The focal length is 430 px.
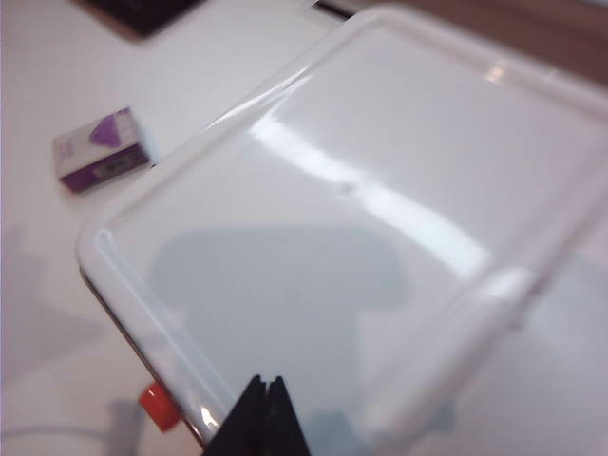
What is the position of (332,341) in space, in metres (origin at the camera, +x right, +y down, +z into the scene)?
(0.006, 0.031, 0.117)

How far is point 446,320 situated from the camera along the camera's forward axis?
0.376 ft

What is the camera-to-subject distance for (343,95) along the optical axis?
0.162m

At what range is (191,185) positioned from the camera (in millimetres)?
154

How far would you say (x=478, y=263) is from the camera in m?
0.121

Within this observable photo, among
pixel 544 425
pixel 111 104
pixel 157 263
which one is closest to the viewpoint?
pixel 157 263

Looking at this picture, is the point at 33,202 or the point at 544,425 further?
the point at 33,202

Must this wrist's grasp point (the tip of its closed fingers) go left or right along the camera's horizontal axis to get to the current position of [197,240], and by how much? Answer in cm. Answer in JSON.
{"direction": "left", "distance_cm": 2.8}

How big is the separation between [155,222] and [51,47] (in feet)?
1.689

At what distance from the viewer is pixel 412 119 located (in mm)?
149

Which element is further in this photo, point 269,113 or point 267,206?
point 269,113

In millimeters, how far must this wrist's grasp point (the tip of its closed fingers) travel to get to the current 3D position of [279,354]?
22

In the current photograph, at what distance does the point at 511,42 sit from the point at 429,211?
13.24 inches

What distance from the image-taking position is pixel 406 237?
12.8cm

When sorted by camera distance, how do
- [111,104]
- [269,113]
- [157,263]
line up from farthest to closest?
[111,104]
[269,113]
[157,263]

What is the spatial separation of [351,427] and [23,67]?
1.948 feet

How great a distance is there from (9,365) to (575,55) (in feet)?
1.667

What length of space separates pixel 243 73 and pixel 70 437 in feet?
1.119

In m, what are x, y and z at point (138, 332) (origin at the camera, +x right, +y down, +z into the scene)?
(-0.050, 0.031, 0.128)

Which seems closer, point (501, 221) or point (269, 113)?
point (501, 221)

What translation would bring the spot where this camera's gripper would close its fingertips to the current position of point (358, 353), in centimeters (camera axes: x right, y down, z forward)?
(2.2, -0.4, 1.8)

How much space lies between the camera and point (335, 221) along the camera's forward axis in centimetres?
13.5

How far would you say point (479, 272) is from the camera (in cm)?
11.9

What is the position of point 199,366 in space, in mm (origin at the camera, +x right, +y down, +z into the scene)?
(-30, 38, 120)

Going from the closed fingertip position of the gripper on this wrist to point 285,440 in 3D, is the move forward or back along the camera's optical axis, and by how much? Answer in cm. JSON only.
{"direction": "back", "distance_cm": 1.8}

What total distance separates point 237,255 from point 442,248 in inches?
2.45

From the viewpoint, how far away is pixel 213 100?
424 mm
